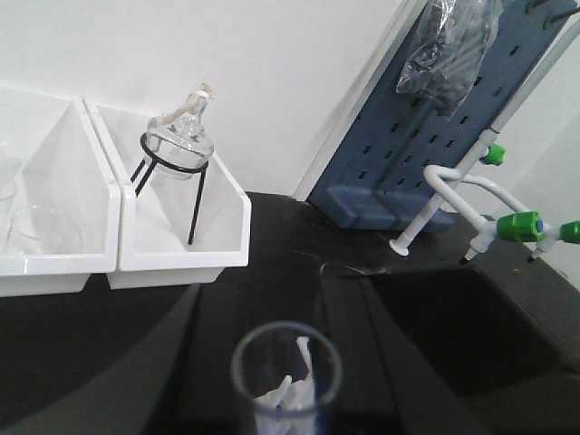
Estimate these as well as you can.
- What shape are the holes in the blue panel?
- They are elongated slots with rounded ends.
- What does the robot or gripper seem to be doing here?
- Possibly handling or sorting labware
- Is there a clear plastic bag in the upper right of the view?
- Yes, there is.
- Which has the larger depth value, the white bins @ (181, 254) or the blue pegboard @ (426, 154)?
- the blue pegboard
